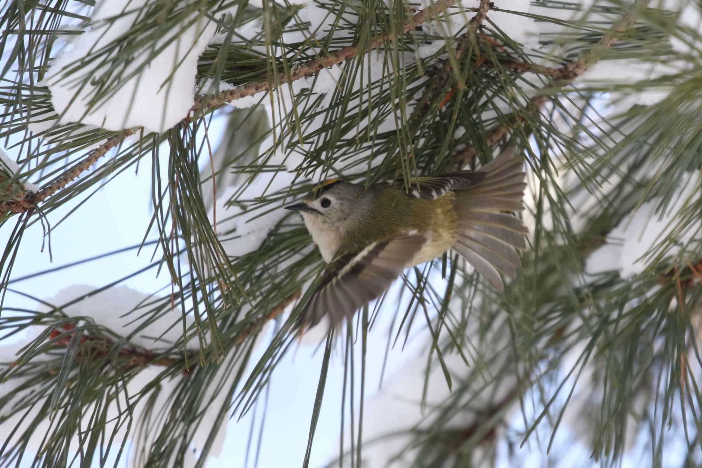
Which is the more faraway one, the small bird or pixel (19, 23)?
small bird
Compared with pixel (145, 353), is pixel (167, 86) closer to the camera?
Yes
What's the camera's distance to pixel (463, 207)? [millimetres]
352
